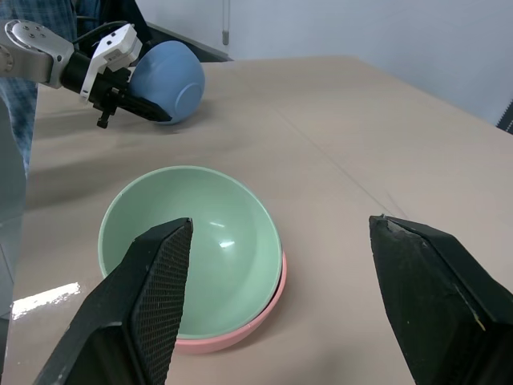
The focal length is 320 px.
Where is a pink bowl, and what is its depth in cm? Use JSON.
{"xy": [223, 341], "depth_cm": 19.6}
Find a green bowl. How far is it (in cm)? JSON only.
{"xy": [236, 248], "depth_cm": 27.7}
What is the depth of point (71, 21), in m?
0.831
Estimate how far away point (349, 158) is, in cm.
47.1
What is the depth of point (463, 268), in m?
0.064
